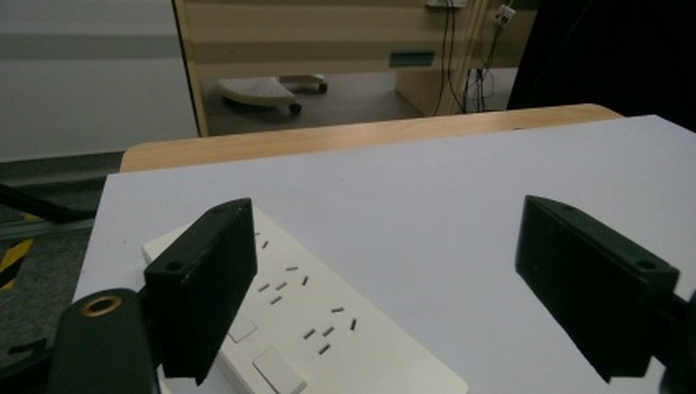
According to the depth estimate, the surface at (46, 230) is 1.093 meters from the camera.
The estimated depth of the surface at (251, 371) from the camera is 0.186 meters.
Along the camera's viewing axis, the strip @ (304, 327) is 0.209 meters out.
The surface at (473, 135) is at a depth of 0.481 meters.
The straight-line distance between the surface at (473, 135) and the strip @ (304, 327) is 0.371 meters.
